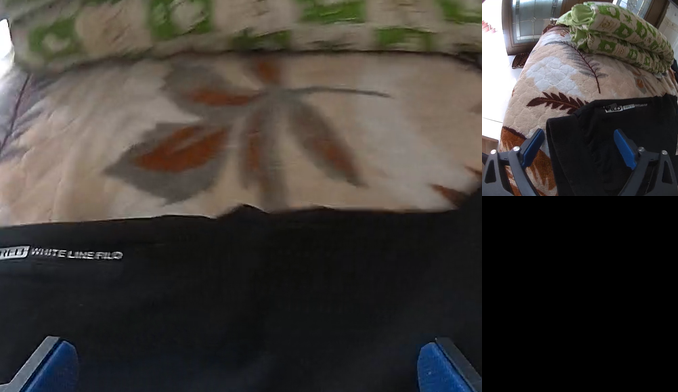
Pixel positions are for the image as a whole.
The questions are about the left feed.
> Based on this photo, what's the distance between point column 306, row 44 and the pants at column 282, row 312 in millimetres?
Roughly 156 mm.
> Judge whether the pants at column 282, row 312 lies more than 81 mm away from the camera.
yes
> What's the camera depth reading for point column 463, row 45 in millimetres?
Roughly 213 mm from the viewpoint.
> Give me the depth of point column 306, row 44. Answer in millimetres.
Somewhere near 226 mm.
